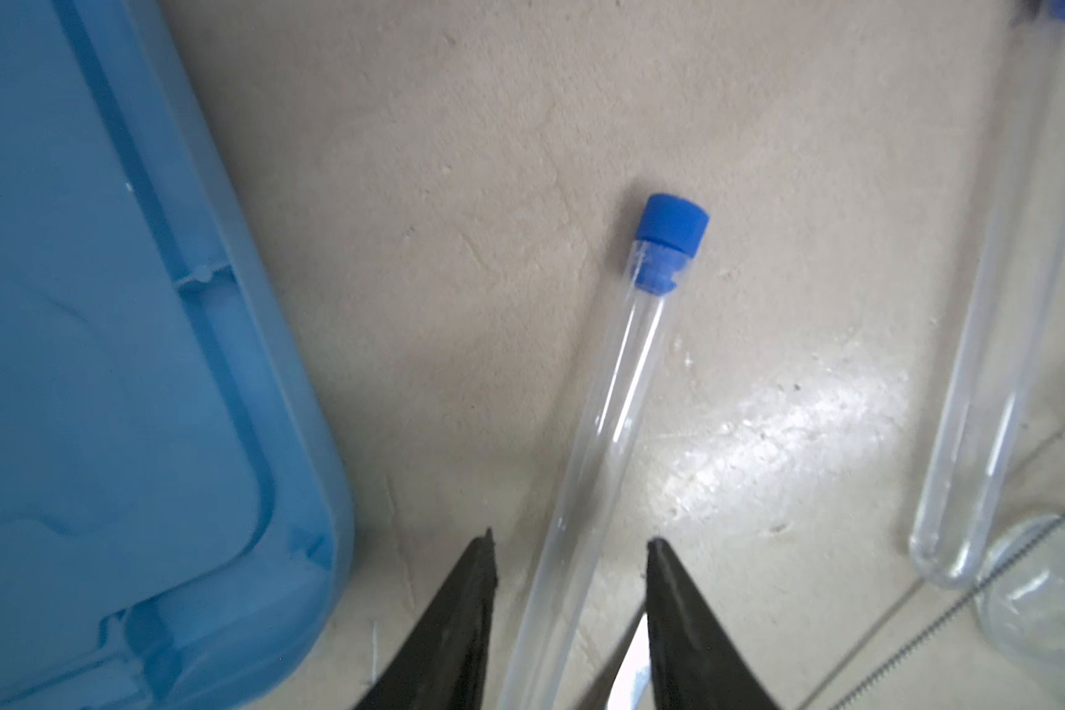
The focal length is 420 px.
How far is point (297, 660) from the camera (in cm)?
9.7
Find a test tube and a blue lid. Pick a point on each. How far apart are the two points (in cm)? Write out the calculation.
Test tube: at (674, 221), depth ≈ 9.8 cm
Blue lid: at (179, 517), depth ≈ 10.6 cm
Gap in the image plane ≈ 14.2 cm
Depth gap = 10.6 − 9.8 = 0.8 cm
Distance = √(gap in the image plane² + depth gap²) = √(14.2² + 0.8²) = 14.2 cm
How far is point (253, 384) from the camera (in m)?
0.10
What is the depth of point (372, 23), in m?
0.10
